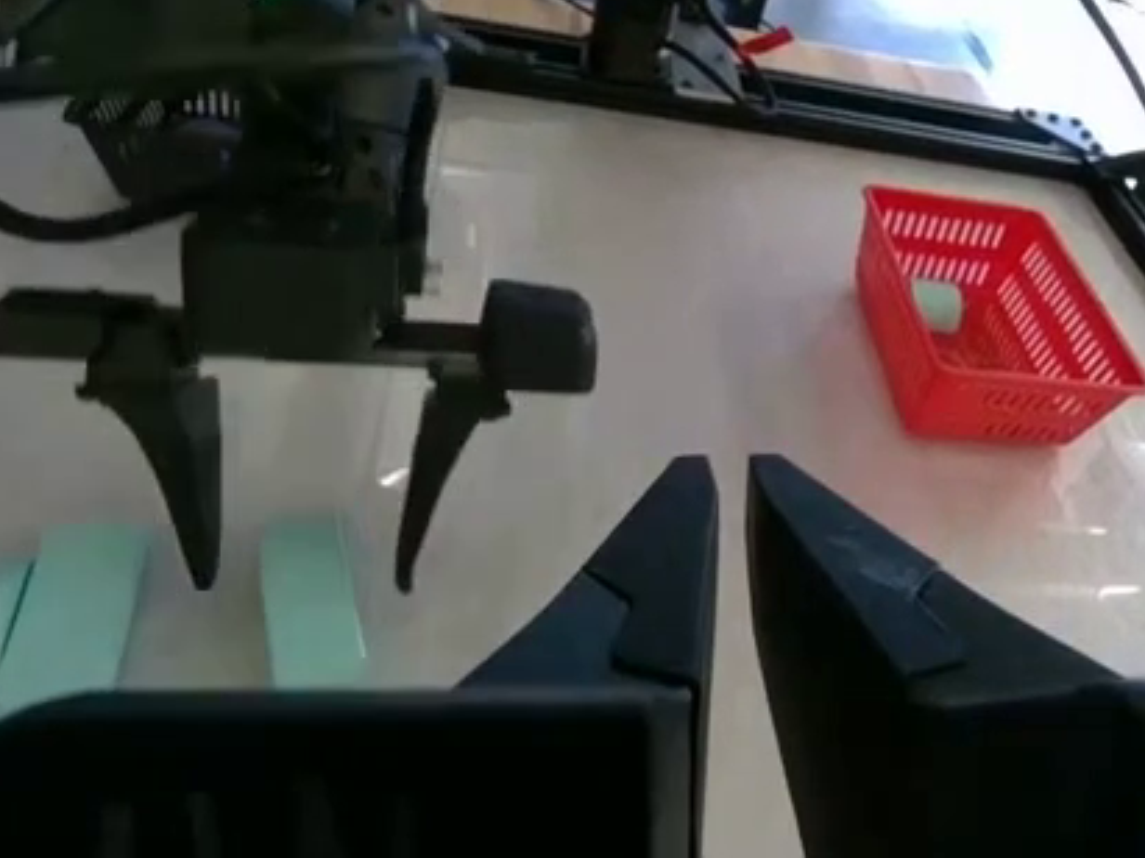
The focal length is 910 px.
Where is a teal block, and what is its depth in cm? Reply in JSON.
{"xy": [310, 591], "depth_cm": 32.1}
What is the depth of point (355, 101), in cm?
25.2
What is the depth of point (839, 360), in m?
0.478
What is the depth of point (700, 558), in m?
0.078
